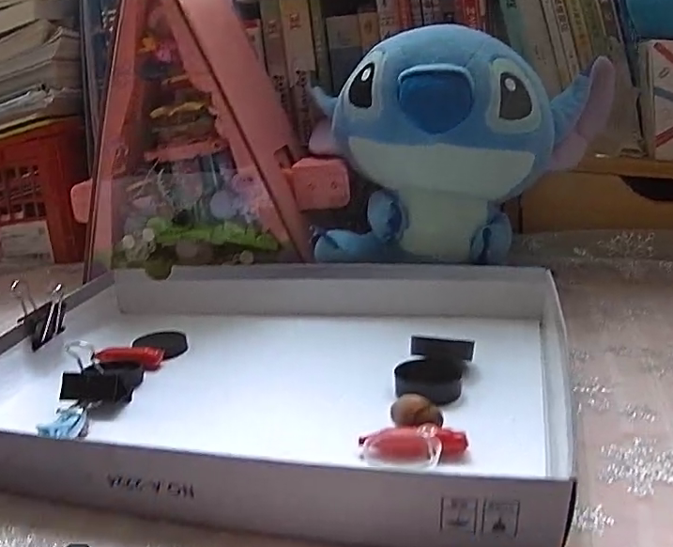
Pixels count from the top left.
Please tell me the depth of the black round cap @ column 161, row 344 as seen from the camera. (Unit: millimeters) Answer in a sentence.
Along the camera's viewing axis, the black round cap @ column 161, row 344 is 412 millimeters out.
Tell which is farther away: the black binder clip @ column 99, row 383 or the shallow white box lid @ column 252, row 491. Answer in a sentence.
Comparing the shallow white box lid @ column 252, row 491 and the black binder clip @ column 99, row 383, the more distant object is the black binder clip.
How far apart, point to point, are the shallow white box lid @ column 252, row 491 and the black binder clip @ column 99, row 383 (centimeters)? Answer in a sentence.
The shallow white box lid @ column 252, row 491 and the black binder clip @ column 99, row 383 sit about 14.0 centimeters from each other.
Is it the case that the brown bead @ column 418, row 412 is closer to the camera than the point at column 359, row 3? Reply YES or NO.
YES
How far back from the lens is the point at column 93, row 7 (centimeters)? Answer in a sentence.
The depth of the point at column 93, row 7 is 57.3 centimeters.
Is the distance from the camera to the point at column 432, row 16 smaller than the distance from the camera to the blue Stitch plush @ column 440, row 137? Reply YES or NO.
NO
